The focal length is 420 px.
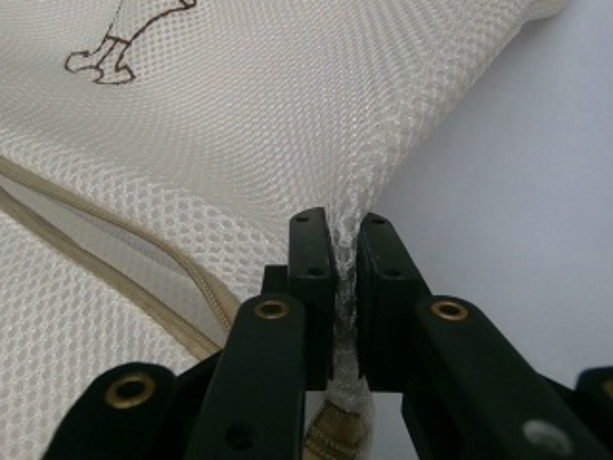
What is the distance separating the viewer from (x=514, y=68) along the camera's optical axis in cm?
19.8

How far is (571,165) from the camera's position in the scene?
0.559ft

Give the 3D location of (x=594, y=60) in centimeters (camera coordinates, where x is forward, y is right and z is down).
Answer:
(19.7, 13.6, -8.0)

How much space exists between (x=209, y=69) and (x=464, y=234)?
0.442ft

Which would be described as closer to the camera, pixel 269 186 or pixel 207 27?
pixel 269 186

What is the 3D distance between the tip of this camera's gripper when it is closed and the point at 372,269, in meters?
0.034

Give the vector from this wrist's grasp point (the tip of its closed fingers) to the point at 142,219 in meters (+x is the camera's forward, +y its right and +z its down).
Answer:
(0.021, -0.060, -0.010)

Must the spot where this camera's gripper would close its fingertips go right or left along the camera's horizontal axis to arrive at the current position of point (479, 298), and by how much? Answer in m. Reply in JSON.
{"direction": "right", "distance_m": 0.054}

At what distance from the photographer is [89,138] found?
0.172 meters

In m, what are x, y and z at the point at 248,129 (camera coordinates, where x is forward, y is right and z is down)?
(0.174, -0.024, -0.042)

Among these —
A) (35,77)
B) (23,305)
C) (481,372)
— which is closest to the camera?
(481,372)

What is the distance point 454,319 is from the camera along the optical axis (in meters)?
0.066

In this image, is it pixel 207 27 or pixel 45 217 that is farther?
pixel 207 27

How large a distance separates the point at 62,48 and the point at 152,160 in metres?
0.108

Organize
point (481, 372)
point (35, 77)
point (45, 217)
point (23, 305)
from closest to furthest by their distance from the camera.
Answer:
point (481, 372), point (23, 305), point (45, 217), point (35, 77)

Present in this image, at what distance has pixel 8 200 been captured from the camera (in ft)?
0.532

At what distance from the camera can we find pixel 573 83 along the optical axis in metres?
0.191

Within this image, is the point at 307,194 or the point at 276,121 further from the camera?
the point at 276,121

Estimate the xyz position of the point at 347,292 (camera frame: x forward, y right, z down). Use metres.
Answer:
(0.093, 0.009, 0.014)

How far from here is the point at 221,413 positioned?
0.161ft

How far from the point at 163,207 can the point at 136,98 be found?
8.8cm

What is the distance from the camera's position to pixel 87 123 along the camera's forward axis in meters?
0.180

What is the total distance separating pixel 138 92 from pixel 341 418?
173 millimetres

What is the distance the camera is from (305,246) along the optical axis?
3.52 inches

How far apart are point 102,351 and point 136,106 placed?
0.388 ft

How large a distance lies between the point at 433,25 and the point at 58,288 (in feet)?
0.533

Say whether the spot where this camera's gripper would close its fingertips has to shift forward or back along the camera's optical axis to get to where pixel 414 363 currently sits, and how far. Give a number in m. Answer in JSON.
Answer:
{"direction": "back", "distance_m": 0.042}
